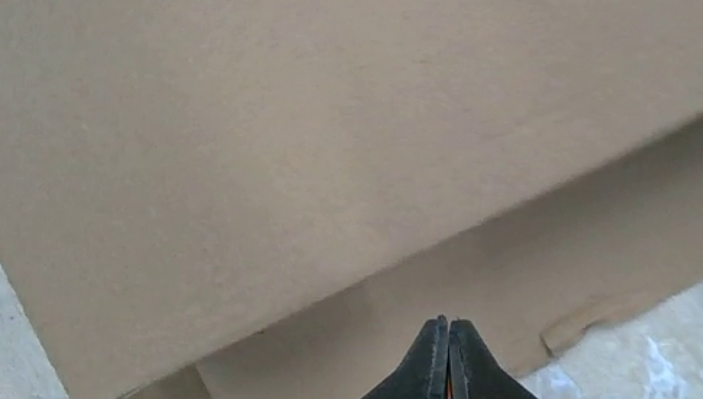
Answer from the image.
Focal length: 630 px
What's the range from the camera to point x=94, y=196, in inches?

5.9 in.

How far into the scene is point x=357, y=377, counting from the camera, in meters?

0.211 m.

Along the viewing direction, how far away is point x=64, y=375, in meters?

0.148 m.

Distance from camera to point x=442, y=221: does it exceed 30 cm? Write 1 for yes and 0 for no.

0

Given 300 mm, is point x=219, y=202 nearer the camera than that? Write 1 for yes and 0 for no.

1

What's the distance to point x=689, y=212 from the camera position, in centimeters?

20.4 cm.

